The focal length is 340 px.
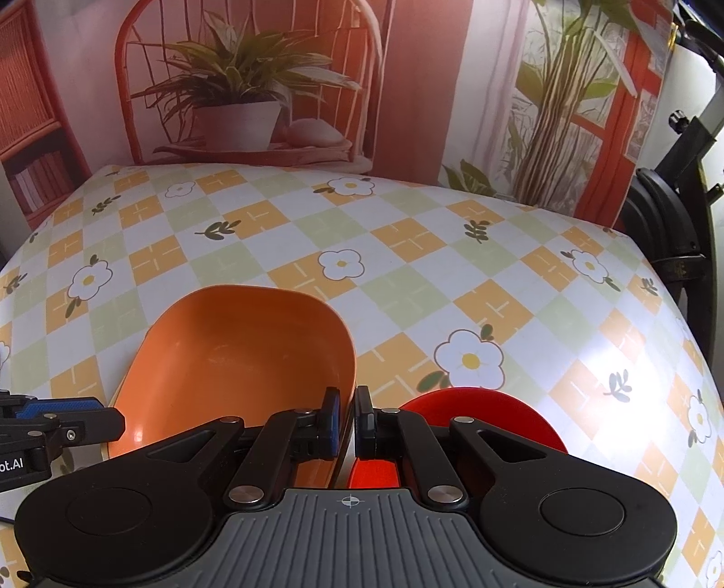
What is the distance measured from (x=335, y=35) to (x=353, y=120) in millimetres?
147

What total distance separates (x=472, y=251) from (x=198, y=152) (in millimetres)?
467

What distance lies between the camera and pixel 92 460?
17.3cm

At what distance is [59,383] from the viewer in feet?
0.670

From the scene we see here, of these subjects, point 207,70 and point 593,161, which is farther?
point 593,161

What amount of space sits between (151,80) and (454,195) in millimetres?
488

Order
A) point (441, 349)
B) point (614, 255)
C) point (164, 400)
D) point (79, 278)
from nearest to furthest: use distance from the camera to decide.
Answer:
point (164, 400), point (441, 349), point (79, 278), point (614, 255)

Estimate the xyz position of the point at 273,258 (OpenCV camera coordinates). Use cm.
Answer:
(-6.7, -5.3, 30.2)

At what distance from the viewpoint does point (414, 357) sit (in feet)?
0.799

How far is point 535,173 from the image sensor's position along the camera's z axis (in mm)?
489

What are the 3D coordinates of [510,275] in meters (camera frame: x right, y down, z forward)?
(0.161, -0.040, 0.305)

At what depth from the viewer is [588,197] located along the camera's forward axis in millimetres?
490

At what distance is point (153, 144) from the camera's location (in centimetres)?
46.3

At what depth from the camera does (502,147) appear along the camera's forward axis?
46.5 cm

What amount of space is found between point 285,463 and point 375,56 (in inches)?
19.59

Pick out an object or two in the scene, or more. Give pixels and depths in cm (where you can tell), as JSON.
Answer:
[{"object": "red dish", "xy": [479, 415]}, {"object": "printed backdrop", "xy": [235, 104], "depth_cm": 42.7}]

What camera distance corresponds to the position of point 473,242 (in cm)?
33.4

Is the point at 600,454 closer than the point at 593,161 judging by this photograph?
Yes
